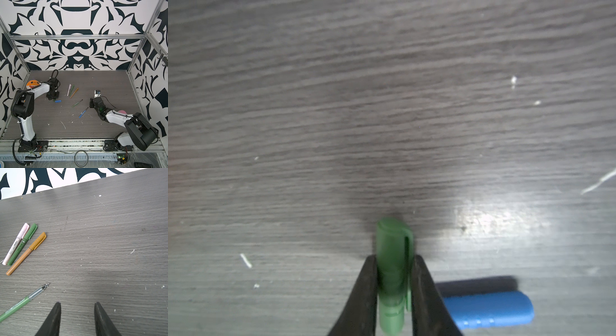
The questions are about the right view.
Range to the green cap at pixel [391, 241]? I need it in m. 0.087 m.
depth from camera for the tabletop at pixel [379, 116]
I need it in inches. 3.1 in from the camera.
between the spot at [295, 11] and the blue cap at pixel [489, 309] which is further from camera Looks like the blue cap at pixel [489, 309].
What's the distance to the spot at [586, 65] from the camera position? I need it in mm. I'd estimate 67 mm.
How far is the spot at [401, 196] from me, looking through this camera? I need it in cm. The camera is 9.1 cm from the spot at [401, 196].
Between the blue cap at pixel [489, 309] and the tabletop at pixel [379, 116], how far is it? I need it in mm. It's about 103 mm.
